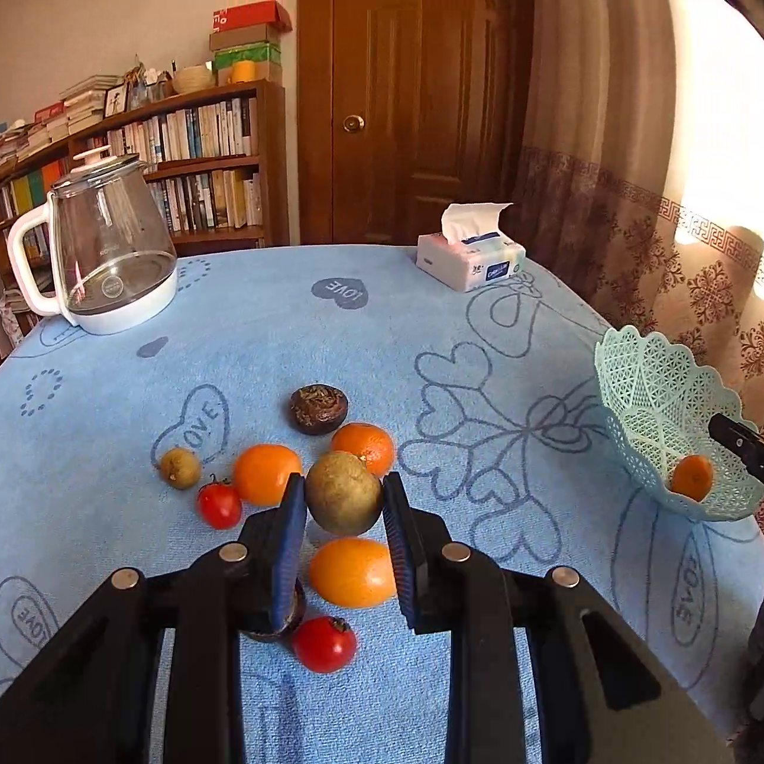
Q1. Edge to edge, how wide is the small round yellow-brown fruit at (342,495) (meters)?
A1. 0.023

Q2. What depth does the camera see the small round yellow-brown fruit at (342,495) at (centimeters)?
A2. 10.8

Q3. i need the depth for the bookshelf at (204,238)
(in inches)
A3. 45.3

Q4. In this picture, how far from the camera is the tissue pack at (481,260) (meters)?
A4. 0.397

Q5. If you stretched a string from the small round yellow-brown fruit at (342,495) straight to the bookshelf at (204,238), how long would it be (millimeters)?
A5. 1286

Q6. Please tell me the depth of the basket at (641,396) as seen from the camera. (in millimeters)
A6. 273

